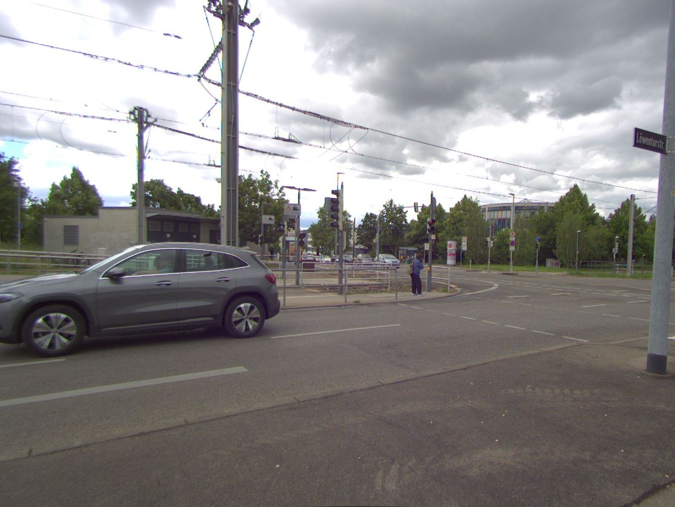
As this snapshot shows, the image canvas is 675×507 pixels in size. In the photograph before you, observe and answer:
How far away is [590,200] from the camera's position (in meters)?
63.4

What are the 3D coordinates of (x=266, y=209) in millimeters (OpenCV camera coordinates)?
(-5202, -3126, 30957)

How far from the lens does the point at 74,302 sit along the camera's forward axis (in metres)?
6.34

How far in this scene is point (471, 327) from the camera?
27.1 feet

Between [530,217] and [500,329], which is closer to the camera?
[500,329]

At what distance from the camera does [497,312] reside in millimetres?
10292

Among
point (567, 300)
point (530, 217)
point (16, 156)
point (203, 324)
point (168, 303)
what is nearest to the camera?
point (168, 303)

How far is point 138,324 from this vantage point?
6561mm

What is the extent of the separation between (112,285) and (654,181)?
24.3 feet

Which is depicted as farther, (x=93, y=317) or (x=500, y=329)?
(x=500, y=329)

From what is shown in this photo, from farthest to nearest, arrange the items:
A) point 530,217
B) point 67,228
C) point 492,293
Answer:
point 530,217 > point 67,228 > point 492,293

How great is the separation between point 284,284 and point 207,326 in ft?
5.35

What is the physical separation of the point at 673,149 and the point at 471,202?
72.3 m

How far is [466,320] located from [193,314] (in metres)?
5.77

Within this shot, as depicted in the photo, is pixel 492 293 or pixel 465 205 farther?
pixel 465 205

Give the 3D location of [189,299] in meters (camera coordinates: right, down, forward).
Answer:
(-2.41, 0.73, 6.94)

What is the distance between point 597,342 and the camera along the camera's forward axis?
6469 mm

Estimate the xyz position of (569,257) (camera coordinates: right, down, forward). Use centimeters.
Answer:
(3114, 59, 5404)

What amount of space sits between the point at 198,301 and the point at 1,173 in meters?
29.1

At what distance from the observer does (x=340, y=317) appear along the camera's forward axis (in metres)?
9.53

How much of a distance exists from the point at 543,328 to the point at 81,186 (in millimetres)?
46668

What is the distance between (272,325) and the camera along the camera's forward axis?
812 centimetres

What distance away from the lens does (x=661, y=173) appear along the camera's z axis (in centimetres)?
468
